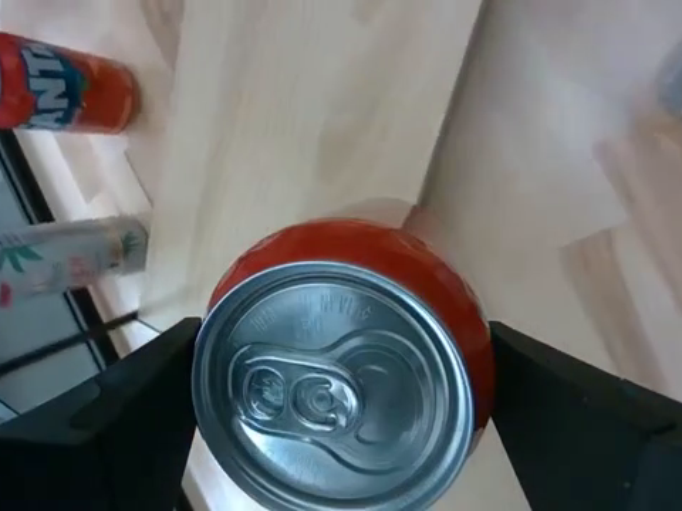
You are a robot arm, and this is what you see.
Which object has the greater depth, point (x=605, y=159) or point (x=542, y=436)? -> Point (x=605, y=159).
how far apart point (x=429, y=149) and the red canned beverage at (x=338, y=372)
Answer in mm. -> Roughly 208mm.
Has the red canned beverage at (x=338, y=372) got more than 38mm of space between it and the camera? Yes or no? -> Yes.
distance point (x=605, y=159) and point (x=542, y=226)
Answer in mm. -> Roughly 50mm.
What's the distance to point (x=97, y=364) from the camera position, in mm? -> Roughly 454mm.
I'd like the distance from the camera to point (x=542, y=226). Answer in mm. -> Roughly 296mm.
